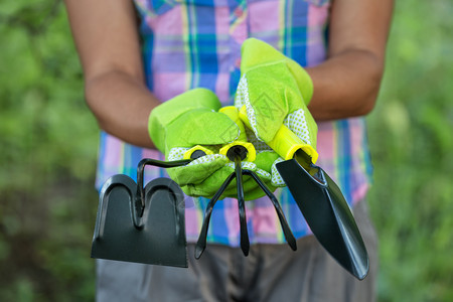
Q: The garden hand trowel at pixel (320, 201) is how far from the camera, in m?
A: 0.875 metres
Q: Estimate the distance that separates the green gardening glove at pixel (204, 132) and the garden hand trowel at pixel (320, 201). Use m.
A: 0.158 metres
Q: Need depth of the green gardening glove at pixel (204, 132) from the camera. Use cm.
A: 94.7 centimetres
